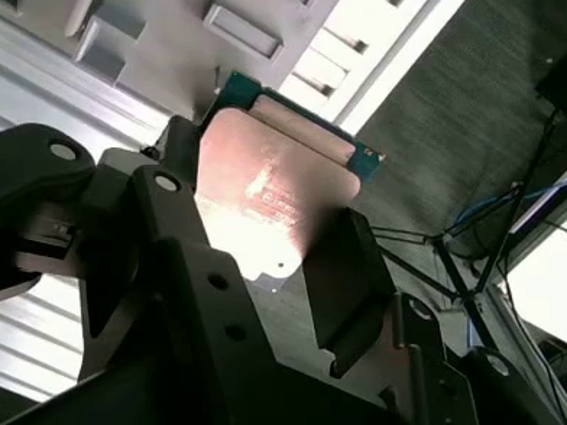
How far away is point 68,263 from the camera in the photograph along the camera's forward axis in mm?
103

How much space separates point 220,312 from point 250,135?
6.6 centimetres

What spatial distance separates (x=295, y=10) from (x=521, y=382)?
13.31 inches

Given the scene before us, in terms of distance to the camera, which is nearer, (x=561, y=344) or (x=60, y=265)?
(x=60, y=265)

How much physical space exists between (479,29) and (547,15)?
13.7 cm

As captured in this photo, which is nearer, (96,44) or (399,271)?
(96,44)

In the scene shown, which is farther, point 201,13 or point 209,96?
point 209,96

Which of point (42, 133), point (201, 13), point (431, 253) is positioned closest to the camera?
point (42, 133)

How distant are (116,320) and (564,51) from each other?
141.6 cm

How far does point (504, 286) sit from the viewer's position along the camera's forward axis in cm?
143.4

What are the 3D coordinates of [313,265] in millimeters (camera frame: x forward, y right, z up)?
(154, 8, -14)

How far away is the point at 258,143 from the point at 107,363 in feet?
0.213

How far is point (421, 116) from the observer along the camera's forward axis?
4.509 feet

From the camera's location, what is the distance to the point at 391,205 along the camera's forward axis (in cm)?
150.8

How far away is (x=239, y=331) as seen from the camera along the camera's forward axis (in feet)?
0.259

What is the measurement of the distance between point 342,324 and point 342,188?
35mm

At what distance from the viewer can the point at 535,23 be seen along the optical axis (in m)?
1.269

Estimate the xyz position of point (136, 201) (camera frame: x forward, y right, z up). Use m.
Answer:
(0.101, -0.026, 0.002)

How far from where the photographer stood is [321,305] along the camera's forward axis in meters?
0.142

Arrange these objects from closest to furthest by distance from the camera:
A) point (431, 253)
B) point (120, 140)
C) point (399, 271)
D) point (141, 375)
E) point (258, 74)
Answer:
point (141, 375) < point (258, 74) < point (120, 140) < point (431, 253) < point (399, 271)

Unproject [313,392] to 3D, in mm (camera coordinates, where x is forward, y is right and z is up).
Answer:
(85, 4, -26)

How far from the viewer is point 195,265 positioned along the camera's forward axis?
85 millimetres

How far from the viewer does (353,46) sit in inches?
17.03
